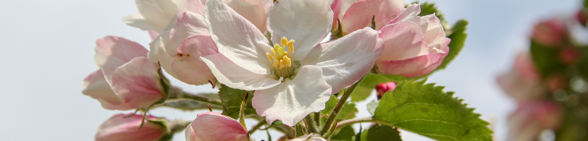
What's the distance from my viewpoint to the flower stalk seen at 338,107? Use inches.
4.6in
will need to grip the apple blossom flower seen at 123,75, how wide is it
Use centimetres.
2.0cm
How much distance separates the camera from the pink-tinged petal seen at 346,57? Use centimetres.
9.9cm
